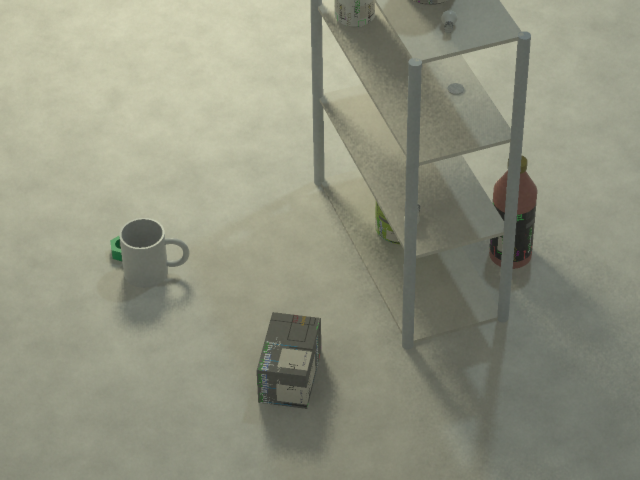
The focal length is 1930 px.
- Tell me the distance from the viewpoint to the box located at (289, 360). Answer in a sentence.
- From the viewpoint of this photo, the box located at (289, 360) is 2.82 meters away.
- please estimate depth for the mug located at (147, 252)
Tell me briefly.
- The mug located at (147, 252) sits 2.98 meters from the camera.
- Estimate the distance between the camera and the bulb located at (449, 20). Answer in a sentence.
- Along the camera's viewing axis, the bulb located at (449, 20) is 2.59 meters out.
- What's the distance from my viewpoint to the surface at (294, 374)? Answer in a sentence.
- The surface at (294, 374) lies at roughly 2.80 meters from the camera.
- Tell me the distance from the viewpoint to the surface at (479, 280). Tell me briefly.
- The surface at (479, 280) is at a depth of 3.03 meters.
- I want to know how far the surface at (320, 327) is from the camera. Answer in a sentence.
- The range from the camera to the surface at (320, 327) is 2.89 meters.
